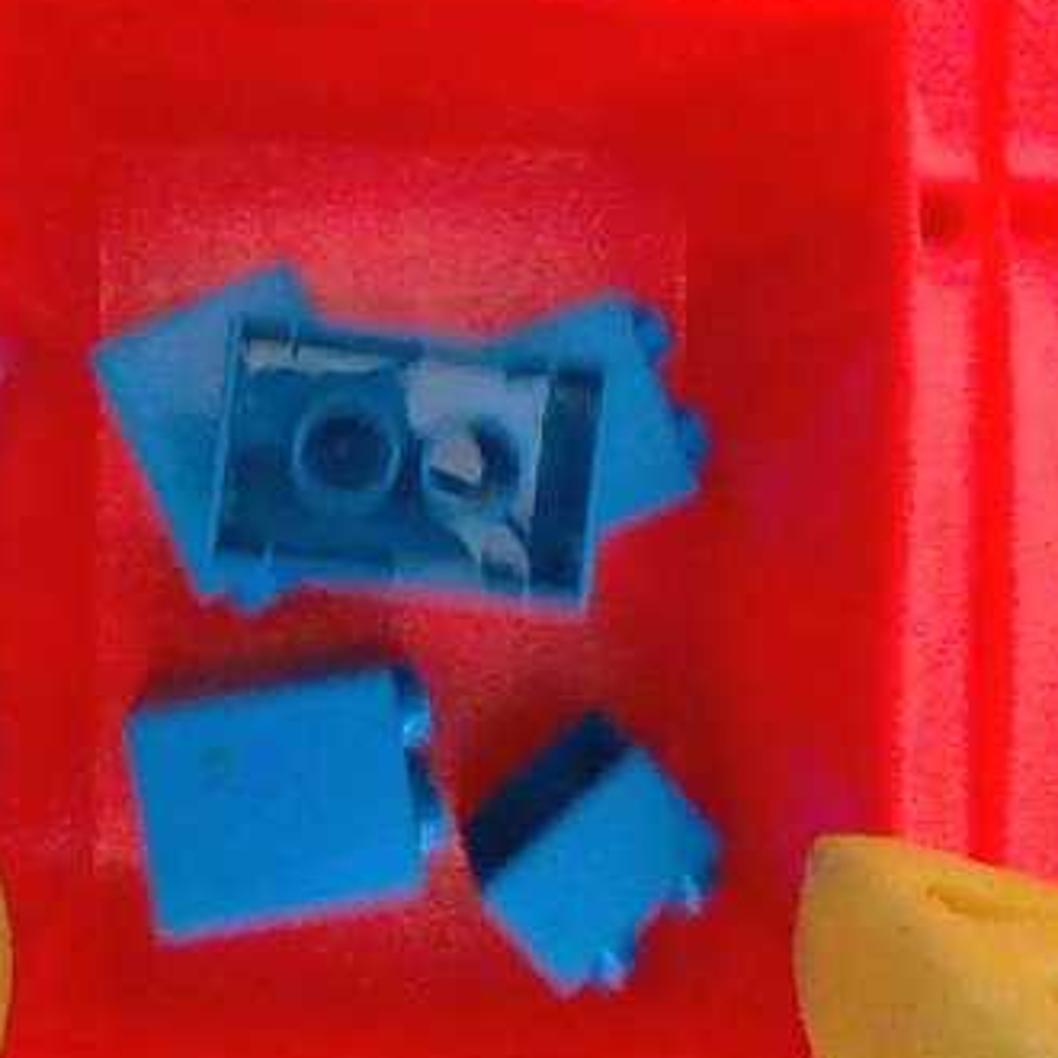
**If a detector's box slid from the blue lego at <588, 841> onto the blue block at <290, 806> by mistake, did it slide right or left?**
left

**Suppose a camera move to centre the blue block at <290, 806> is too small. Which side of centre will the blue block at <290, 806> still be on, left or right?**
left

